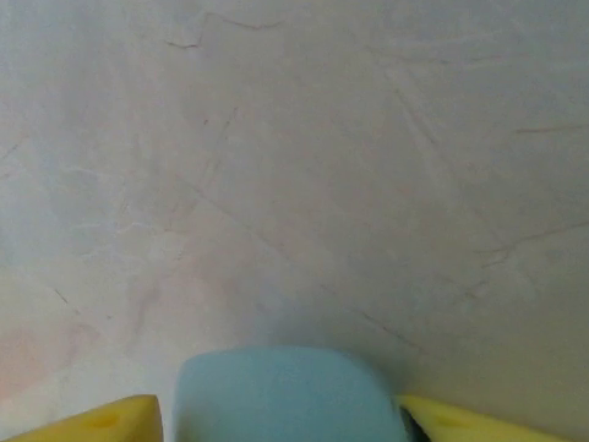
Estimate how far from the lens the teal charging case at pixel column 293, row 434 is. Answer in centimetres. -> 7.4cm
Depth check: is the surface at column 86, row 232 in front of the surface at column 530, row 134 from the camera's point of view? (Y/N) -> N
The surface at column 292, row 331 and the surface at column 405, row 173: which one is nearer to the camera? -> The surface at column 405, row 173
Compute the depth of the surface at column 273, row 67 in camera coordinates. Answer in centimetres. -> 8.9cm
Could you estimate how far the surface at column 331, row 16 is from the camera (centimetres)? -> 7.9cm
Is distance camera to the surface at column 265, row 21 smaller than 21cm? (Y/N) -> Y
